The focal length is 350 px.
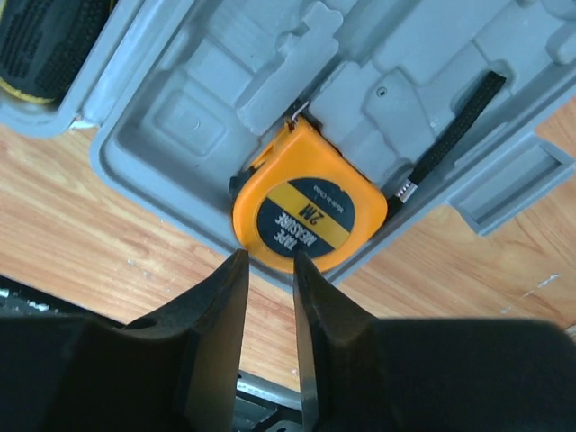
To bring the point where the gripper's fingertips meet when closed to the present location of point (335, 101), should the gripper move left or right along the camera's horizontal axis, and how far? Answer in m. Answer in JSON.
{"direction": "right", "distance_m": 0.025}

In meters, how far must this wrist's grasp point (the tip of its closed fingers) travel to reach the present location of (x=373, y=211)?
0.05

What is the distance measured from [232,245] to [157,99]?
0.219 ft

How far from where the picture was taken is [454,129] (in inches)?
5.38

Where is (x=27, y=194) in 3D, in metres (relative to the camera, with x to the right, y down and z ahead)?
(-0.117, -0.009, 0.157)

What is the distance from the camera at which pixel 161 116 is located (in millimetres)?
137

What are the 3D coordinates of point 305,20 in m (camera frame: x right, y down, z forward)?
(0.006, -0.062, 0.111)

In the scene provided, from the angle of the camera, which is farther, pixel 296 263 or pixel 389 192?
pixel 389 192

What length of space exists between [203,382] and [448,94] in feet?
0.42

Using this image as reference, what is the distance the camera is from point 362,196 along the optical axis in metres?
0.14

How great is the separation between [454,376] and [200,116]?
0.13 m

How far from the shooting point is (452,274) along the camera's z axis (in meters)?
0.20

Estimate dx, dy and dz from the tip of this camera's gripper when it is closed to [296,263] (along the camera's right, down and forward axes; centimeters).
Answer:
(1.1, -0.1, -2.0)

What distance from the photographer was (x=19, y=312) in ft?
0.65

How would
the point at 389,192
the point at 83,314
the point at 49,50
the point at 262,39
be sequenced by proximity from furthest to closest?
the point at 83,314
the point at 389,192
the point at 262,39
the point at 49,50

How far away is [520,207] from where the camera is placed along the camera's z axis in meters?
0.13

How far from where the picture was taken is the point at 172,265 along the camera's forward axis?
185 millimetres

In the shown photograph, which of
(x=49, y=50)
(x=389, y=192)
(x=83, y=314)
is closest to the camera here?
(x=49, y=50)

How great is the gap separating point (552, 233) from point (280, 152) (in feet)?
0.56

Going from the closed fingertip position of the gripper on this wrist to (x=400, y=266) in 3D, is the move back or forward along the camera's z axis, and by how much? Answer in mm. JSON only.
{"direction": "forward", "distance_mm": 49}

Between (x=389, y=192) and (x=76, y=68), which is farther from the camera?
(x=389, y=192)

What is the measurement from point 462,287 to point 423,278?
28 millimetres

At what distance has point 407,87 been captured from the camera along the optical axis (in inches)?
5.04

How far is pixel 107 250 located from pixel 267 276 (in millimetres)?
86

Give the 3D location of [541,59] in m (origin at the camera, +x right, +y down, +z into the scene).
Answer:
(0.095, -0.057, 0.129)

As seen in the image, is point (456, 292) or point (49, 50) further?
point (456, 292)

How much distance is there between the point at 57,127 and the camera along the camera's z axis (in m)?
0.12
